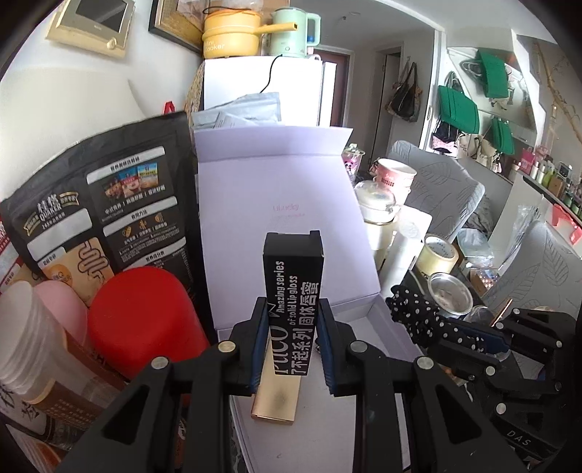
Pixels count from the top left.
<question>Based on the image, is the black lip-gloss carton at (293, 277) less than 5 centimetres across?</question>
<answer>yes</answer>
<question>How do I get the black lip-gloss carton at (293, 277) to the location of the flat gold case at (275, 402)? Answer in camera directions: left/right, up/down, forward/back. (in cm)</question>
<answer>1.6 left, 14.4 down, 9.0 forward</answer>
<question>Using the black lip-gloss carton at (293, 277) as the origin, is the open lilac gift box at (284, 204) up or down along the image's vertical axis?</question>
<answer>up</answer>
<question>Destination is the open lilac gift box at (284, 204). Moving the black lip-gloss carton at (293, 277) there: closer to the camera or farther from the camera?</question>
<answer>farther</answer>
